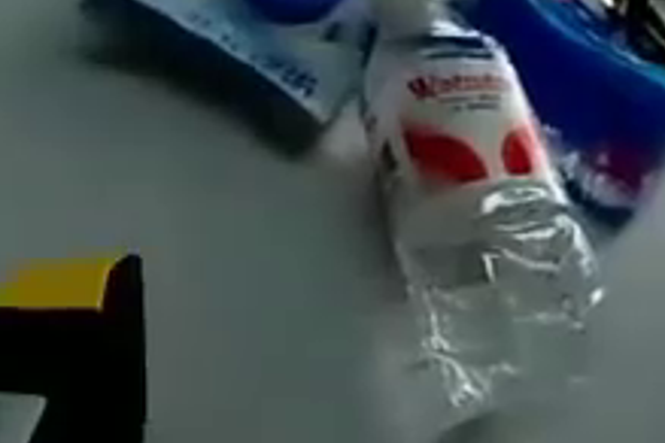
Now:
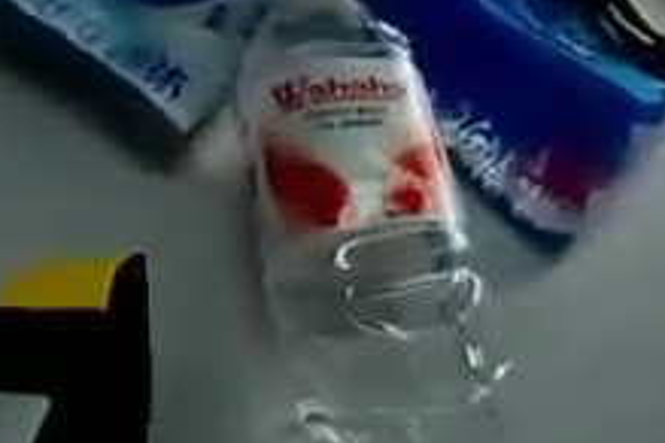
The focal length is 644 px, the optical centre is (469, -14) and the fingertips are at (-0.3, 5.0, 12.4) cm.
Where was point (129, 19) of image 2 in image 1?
[259, 33]
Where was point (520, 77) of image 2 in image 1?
[583, 83]
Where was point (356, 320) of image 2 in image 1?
[483, 268]
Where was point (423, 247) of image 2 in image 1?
[535, 203]
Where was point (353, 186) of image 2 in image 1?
[482, 154]
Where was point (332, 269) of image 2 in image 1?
[467, 218]
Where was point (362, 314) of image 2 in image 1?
[487, 262]
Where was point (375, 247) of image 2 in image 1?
[501, 202]
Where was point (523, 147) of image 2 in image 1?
[589, 141]
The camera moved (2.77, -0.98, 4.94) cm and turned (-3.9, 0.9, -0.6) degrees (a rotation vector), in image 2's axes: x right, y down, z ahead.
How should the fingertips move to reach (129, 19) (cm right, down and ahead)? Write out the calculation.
Match in image 1: (259, 33)
Lens distortion: too large to triangulate
Depth by eye ~ 19.8 cm
Right of the camera ~ -11.6 cm
Down from the camera ~ 1.1 cm
Offset = (right, down, depth) - fingertips = (-11.6, 1.1, 19.8) - (-0.3, 5.0, 12.4) = (-11.3, -3.9, 7.4) cm
Between the fingers? no
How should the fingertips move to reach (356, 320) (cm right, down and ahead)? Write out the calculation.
Match in image 1: (483, 268)
Lens distortion: too large to triangulate
Depth by eye ~ 13.3 cm
Right of the camera ~ -2.6 cm
Down from the camera ~ 7.7 cm
Offset = (right, down, depth) - fingertips = (-2.6, 7.7, 13.3) - (-0.3, 5.0, 12.4) = (-2.3, 2.7, 0.9) cm
Between the fingers? no
